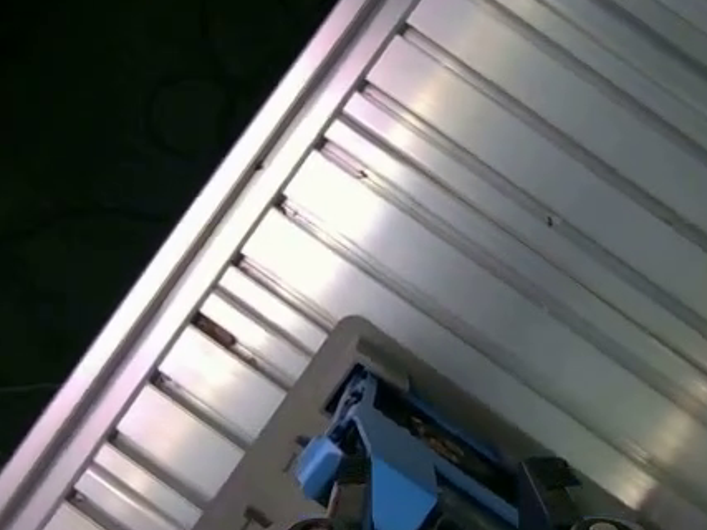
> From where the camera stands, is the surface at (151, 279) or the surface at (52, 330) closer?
the surface at (151, 279)
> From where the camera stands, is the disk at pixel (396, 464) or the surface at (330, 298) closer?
the disk at pixel (396, 464)
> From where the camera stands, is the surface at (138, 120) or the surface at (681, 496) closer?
the surface at (681, 496)
